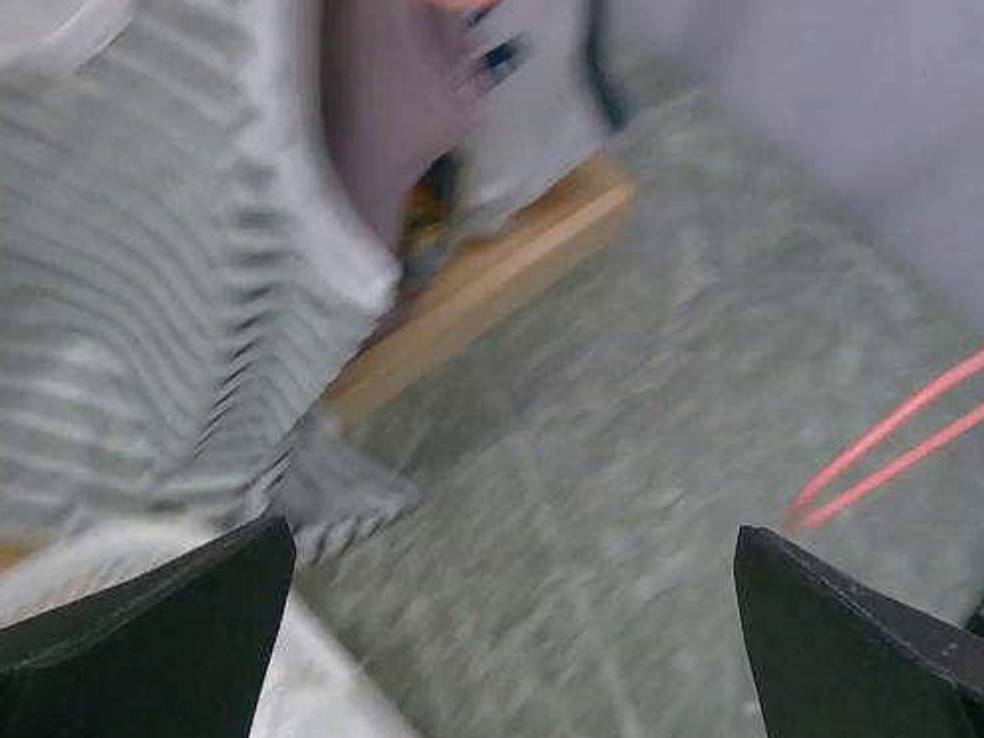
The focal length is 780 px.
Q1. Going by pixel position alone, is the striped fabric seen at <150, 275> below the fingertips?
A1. No.

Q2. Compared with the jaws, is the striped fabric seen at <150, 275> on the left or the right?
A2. It's left for the striped fabric seen at <150, 275>.

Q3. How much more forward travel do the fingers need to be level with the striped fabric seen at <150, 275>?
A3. Around 17.1 centimeters forward.

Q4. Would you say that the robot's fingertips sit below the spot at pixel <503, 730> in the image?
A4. No.

